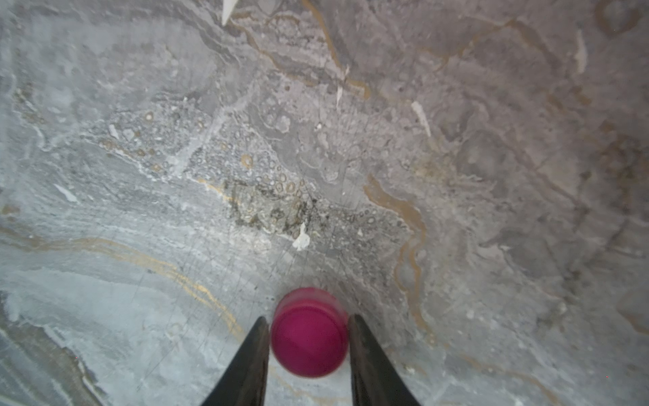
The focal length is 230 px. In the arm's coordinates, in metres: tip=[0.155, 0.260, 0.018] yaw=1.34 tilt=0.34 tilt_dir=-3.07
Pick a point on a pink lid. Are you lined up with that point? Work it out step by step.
Pink lid: pixel (309, 319)
Where the gripper would land: (313, 329)
Offset right in the image: about 0.000 m
Offset up in the image: about 0.010 m
Image right, in the arm's axes = (cos(yaw), sin(yaw)) = (cos(1.34), sin(1.34)) = (0.229, 0.973)
Image up, in the arm's axes = (-sin(yaw), cos(yaw)) = (-0.973, 0.229)
Move = offset right * image right + offset up * image up = 0.000 * (0.229, 0.973) + 0.010 * (-0.973, 0.229) = (-0.010, 0.002) m
Goal = tip + move = (0.155, 0.260) + (-0.010, 0.002) = (0.145, 0.262) m
Distance to move = sqrt((-0.010)^2 + 0.002^2) = 0.010 m
Lined up (within 0.02 m)? 0.010 < 0.02, so yes
